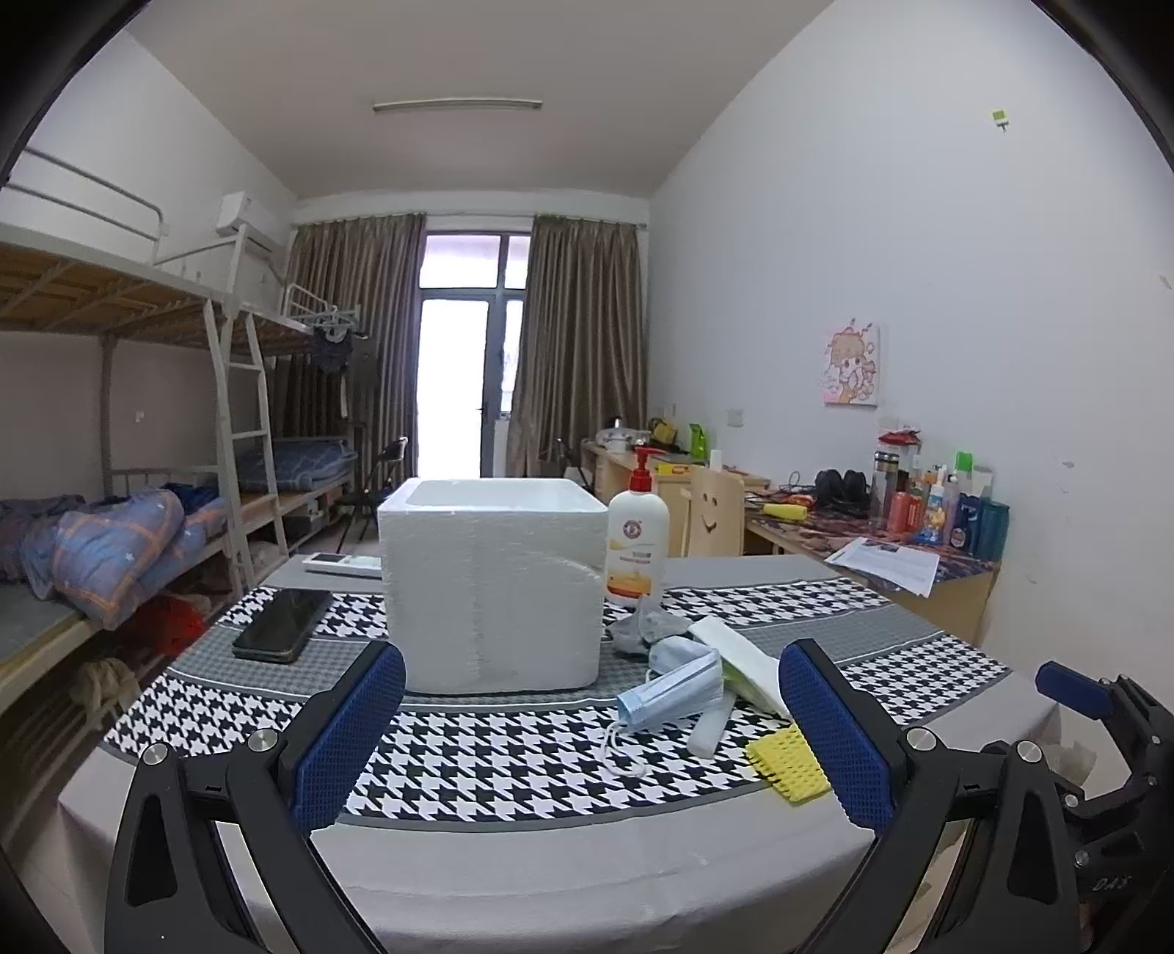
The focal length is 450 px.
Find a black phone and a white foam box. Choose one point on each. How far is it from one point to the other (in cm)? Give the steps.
Black phone: at (279, 630), depth ≈ 37.4 cm
White foam box: at (491, 568), depth ≈ 32.8 cm
Difference in the image plane ≈ 26.1 cm
Depth difference = 37.4 − 32.8 = 4.6 cm
Straight-line distance = √(difference in the image plane² + depth difference²) = √(26.1² + 4.6²) = 26.5 cm
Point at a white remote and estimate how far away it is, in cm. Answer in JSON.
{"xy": [344, 564], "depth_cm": 56.8}
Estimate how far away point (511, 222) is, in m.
3.375
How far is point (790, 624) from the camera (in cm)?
51.0
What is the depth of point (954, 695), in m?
0.326
